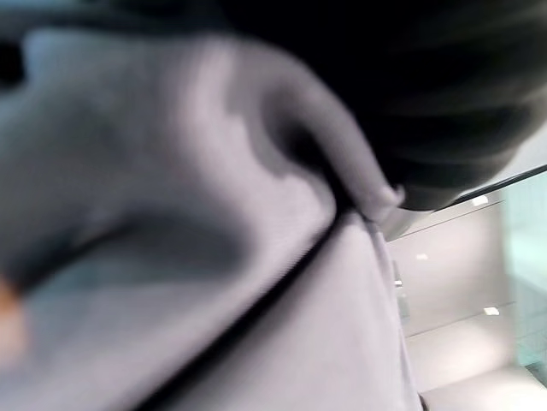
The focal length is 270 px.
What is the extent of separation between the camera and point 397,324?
0.255ft

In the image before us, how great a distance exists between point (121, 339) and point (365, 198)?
6.0cm

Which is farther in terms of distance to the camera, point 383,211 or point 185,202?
point 383,211

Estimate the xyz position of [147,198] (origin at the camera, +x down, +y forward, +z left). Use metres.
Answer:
(-0.004, 0.050, 0.025)

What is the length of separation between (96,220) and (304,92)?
4.6cm

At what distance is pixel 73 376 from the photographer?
42mm

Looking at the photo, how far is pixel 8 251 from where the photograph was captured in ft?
0.150

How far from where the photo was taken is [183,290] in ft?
0.165

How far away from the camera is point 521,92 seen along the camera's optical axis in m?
0.056

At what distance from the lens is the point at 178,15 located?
1.88 inches

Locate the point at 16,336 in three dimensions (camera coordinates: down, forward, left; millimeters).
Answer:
(18, 42, 42)

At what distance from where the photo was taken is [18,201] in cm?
4.6

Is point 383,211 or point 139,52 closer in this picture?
point 139,52

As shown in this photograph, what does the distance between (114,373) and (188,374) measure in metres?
0.012

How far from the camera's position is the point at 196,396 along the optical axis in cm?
4.8

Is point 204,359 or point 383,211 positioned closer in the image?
point 204,359

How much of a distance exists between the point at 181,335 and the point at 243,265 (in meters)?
0.016

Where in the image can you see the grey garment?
[171, 256]
